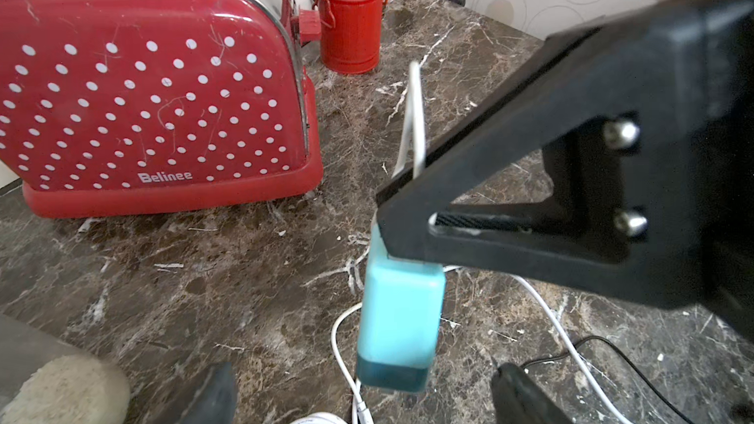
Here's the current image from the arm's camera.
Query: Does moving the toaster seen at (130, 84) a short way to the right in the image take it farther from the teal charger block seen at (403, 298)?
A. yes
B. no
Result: B
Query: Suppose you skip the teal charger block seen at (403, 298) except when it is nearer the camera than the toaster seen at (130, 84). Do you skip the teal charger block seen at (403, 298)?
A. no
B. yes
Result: A
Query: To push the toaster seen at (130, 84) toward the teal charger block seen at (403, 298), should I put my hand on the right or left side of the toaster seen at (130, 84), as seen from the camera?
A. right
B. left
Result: B
